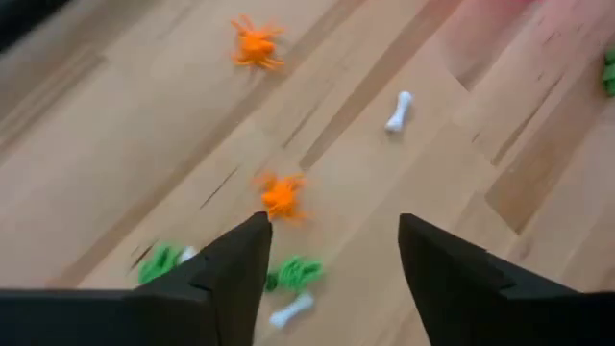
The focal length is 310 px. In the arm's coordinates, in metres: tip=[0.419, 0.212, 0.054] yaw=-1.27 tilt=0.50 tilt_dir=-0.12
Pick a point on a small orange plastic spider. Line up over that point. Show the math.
Small orange plastic spider: pixel (282, 196)
Spot straight below the gripper: (304, 222)
Error right in the picture: about -0.013 m
Error up in the picture: about 0.013 m
Picture right, in the arm's axes = (cos(yaw), sin(yaw)) = (cos(-1.27), sin(-1.27)) = (0.296, -0.955)
Picture up, in the arm's axes = (-sin(yaw), cos(yaw)) = (0.955, 0.296)
Move = error right * picture right + error up * picture up = -0.013 * (0.296, -0.955) + 0.013 * (0.955, 0.296) = (0.009, 0.016) m
Target = tip + move = (0.419, 0.212) + (0.009, 0.016) = (0.428, 0.228) m
Length of the move = sqrt(0.009^2 + 0.016^2) = 0.018 m
Lined up to begin with (within 0.02 m)? 0.018 < 0.02, so yes
